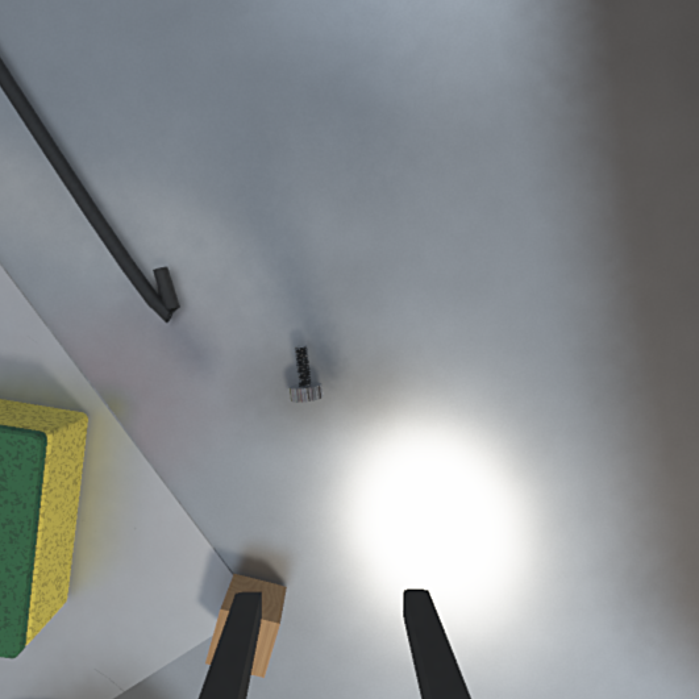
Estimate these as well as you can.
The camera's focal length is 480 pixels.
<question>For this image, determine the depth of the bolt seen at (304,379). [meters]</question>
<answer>From where the picture was taken, the bolt seen at (304,379) is about 0.204 meters away.</answer>
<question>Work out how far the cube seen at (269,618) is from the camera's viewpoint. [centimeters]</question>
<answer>The cube seen at (269,618) lies at roughly 19.8 centimeters from the camera.</answer>
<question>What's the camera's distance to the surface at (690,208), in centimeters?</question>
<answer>From the viewpoint of this photo, the surface at (690,208) is 20.9 centimeters away.</answer>
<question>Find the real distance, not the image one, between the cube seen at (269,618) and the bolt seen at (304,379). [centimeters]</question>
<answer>Going straight from the cube seen at (269,618) to the bolt seen at (304,379) covers 10.1 centimeters.</answer>
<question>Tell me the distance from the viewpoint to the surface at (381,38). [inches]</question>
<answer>Looking through the camera, the surface at (381,38) is about 7.8 inches away.</answer>
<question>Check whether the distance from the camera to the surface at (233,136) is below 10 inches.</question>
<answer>Yes.</answer>
